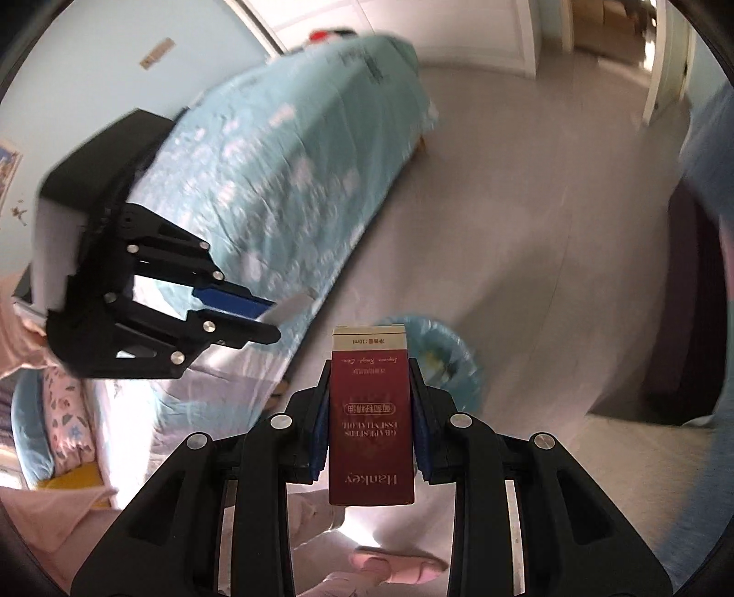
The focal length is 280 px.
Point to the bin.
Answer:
(452, 363)

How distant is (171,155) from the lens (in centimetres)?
81.8

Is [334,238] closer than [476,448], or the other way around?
[476,448]

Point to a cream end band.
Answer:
(369, 339)

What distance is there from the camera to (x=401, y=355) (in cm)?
9.9

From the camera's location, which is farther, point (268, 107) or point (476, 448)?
point (268, 107)

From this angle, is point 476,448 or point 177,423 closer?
point 476,448

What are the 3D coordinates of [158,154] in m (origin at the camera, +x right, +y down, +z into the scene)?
(-1.076, -0.751, 0.952)

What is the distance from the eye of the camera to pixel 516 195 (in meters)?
0.68

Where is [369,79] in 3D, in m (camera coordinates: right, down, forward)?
(-0.007, -0.545, 0.521)

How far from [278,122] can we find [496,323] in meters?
0.68

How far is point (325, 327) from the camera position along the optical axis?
772mm

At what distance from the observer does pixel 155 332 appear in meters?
0.10

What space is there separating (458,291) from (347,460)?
24.88 inches

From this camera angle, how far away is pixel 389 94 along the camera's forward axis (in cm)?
58.2

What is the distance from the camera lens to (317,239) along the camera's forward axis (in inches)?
24.35

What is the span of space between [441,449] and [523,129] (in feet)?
3.53

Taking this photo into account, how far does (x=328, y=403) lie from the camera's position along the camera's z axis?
0.09 m

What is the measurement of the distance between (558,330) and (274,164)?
0.71 metres
